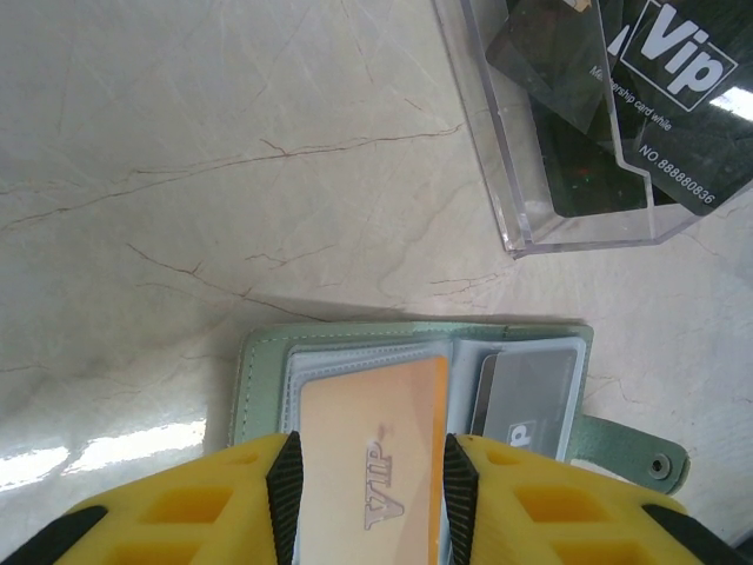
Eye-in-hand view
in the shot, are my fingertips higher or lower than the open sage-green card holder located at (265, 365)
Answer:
Lower.
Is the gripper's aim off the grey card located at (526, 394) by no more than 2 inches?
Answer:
No.
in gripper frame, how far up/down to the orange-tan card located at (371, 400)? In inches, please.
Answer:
0.8 inches down.
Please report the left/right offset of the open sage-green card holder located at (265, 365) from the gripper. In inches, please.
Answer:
1.1 inches to the left.
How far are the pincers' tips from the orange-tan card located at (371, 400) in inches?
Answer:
Approximately 1.8 inches.
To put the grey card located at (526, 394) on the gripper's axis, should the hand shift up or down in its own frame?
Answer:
Down.
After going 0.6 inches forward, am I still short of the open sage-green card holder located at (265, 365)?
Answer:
Yes.
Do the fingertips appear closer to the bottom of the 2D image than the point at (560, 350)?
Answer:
Yes.
